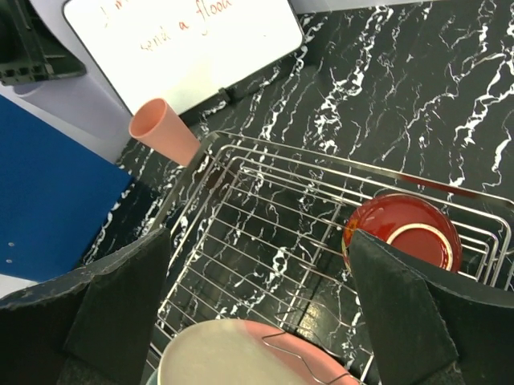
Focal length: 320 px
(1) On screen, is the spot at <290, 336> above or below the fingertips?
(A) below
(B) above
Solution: (A) below
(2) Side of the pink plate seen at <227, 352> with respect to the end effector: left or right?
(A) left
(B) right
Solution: (A) left
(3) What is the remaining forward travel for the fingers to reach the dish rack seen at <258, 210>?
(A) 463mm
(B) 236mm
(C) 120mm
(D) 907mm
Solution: (B) 236mm
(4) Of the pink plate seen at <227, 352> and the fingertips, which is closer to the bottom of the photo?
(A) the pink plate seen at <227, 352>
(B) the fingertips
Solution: (A) the pink plate seen at <227, 352>
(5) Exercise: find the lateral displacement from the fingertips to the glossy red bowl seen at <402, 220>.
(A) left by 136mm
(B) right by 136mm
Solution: (B) right by 136mm
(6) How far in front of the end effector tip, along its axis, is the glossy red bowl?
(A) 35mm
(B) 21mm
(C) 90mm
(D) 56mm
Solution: (C) 90mm
